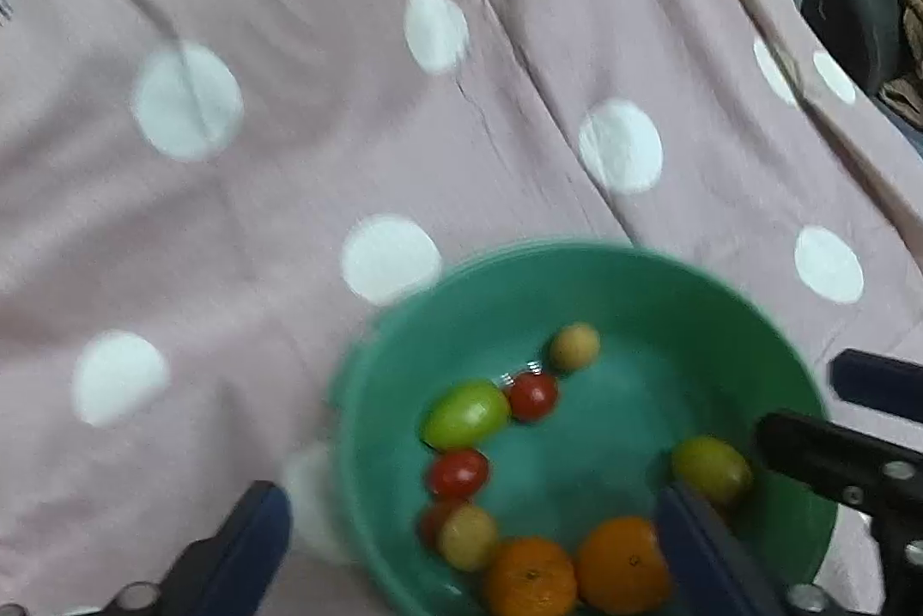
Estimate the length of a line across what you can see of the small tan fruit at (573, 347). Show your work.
True size ≈ 3.1 cm
Edges: (548, 360), (598, 335)
Apparent size = sqrt((598 - 548)^2 + (360 - 335)^2) = 56 px
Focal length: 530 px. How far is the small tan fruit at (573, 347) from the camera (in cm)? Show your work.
Depth = focal length * true size / apparent size = 530 * 3.1 / 56 = 29.3 cm
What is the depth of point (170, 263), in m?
0.294
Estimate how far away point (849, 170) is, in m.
0.368
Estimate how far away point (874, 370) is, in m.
0.135
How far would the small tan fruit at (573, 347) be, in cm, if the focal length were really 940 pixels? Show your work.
Depth = focal length * true size / apparent size = 940 * 3.1 / 56 = 52.0 cm
